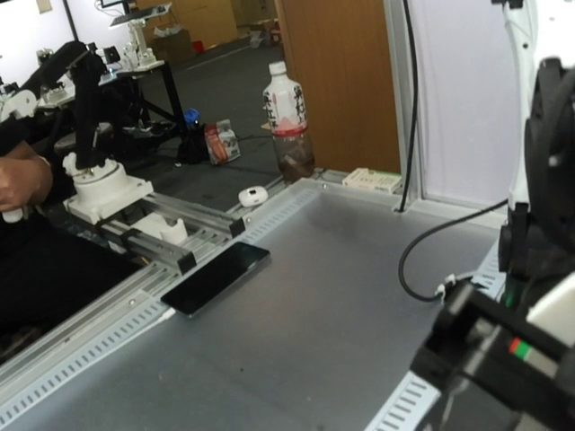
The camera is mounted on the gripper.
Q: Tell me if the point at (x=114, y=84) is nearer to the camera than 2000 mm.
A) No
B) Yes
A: A)
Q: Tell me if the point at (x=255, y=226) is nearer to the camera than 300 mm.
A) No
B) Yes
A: A)
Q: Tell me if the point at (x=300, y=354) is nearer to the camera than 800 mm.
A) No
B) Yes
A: B)
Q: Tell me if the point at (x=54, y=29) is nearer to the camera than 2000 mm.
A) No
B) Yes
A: A)
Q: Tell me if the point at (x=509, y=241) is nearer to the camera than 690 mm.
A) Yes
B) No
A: A)
